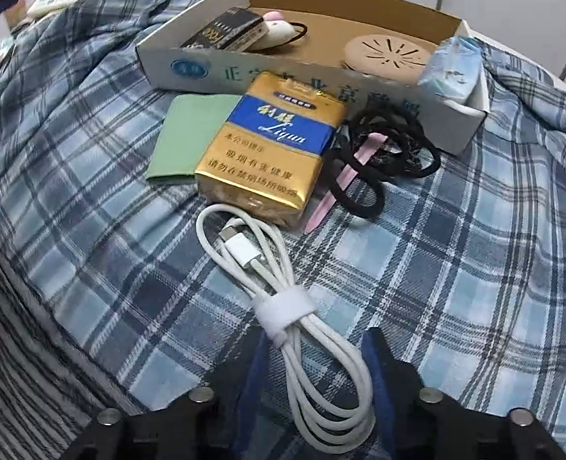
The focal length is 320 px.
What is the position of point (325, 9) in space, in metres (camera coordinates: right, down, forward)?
(0.039, -0.241, 0.279)

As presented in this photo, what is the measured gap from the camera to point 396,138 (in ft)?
0.527

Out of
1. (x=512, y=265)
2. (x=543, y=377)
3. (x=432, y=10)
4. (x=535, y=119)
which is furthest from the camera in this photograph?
(x=432, y=10)

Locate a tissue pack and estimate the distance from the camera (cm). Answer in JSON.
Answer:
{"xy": [452, 66], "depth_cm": 15.9}

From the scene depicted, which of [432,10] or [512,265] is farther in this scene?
[432,10]

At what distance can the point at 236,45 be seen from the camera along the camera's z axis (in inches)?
8.19

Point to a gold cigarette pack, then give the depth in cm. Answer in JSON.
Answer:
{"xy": [272, 152], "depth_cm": 14.8}

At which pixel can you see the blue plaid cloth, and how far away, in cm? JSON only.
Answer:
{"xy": [493, 271], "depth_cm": 13.7}

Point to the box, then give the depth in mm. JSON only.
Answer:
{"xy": [220, 70], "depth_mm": 187}

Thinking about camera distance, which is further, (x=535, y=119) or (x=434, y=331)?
(x=535, y=119)

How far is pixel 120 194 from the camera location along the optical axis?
0.171 m

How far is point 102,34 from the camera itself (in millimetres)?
285

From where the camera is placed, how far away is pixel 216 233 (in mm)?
154

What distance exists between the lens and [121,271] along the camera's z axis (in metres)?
0.145

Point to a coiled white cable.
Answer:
(292, 322)

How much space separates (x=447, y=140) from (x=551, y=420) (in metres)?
0.174

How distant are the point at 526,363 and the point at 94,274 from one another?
0.745 feet

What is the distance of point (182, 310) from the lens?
13.6cm

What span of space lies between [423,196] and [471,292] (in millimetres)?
59

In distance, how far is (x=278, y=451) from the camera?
10.4cm

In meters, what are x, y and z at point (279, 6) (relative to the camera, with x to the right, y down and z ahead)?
(-0.010, -0.254, 0.292)

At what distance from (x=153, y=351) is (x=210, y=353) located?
0.027 meters
